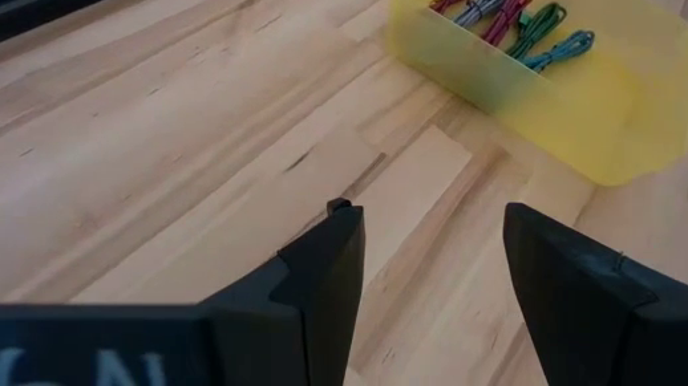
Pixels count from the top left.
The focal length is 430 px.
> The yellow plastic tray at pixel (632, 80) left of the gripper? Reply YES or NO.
NO
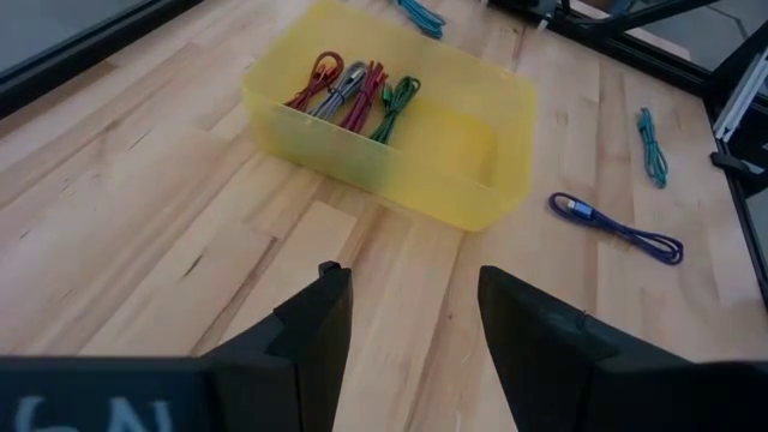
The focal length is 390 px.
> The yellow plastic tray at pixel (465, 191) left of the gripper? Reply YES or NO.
NO
